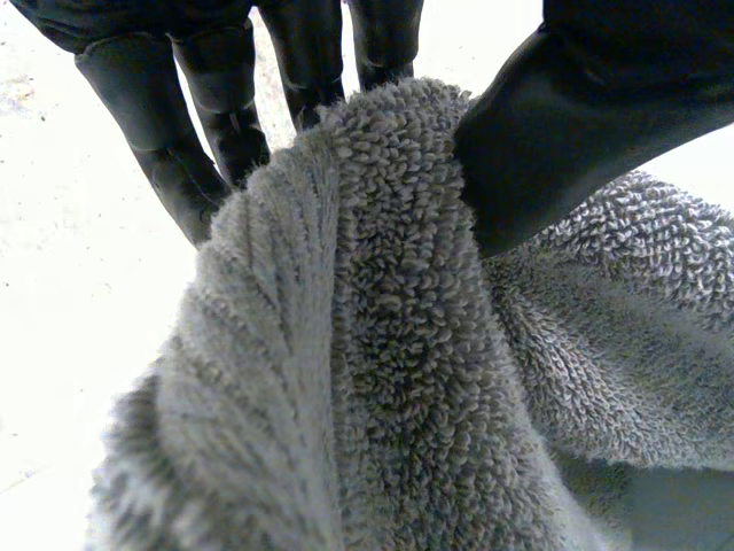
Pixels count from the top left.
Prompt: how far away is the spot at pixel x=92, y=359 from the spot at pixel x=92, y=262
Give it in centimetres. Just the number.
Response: 12.3

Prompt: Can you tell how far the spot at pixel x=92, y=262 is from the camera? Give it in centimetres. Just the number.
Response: 55.2

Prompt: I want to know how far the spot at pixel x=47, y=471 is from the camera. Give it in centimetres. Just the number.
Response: 54.0

